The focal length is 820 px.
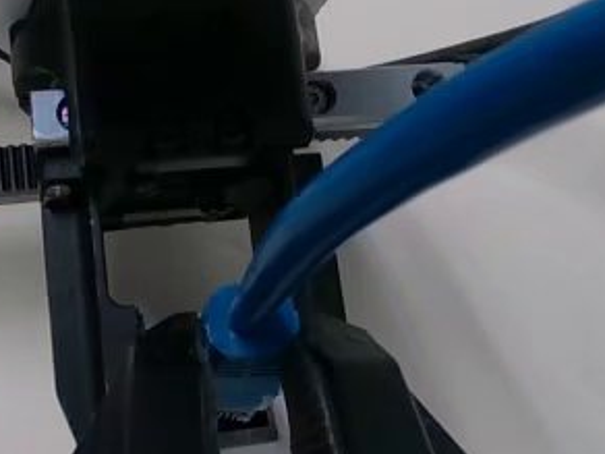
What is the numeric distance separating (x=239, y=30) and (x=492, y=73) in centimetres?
7.6

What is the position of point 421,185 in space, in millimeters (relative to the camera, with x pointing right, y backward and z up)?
(8, -61, 3)

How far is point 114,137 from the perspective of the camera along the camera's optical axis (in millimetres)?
121

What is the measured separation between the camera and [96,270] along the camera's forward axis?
125 mm

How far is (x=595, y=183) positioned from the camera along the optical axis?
0.239 metres

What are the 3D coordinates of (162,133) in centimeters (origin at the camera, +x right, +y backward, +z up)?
(-2.1, -12.3, 1.4)

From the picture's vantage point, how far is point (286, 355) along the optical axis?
0.290 ft

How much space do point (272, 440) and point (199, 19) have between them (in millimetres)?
63

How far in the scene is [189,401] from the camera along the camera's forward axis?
75mm

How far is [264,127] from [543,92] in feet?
0.251

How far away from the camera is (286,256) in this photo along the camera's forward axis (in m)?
0.071

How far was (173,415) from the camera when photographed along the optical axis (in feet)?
0.238

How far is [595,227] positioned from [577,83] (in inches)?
7.36

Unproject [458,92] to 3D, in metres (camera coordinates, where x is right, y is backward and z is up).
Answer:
(0.010, -0.057, 0.009)

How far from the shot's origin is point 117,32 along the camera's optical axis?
0.121 m

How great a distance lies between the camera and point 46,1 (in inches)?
5.08
